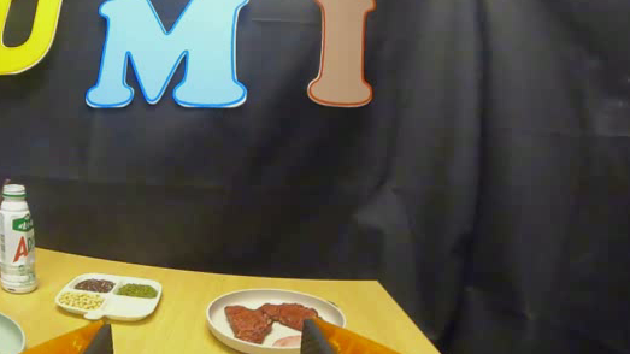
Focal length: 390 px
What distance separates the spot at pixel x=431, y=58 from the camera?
66.7cm
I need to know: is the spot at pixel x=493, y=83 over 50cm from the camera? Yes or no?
Yes
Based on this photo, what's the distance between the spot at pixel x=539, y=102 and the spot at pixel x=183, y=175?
65.7cm
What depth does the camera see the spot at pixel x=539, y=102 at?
62.4cm
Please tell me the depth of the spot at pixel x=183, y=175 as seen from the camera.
64.5cm
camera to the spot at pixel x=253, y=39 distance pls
62.6cm
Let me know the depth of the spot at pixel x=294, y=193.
66.7cm
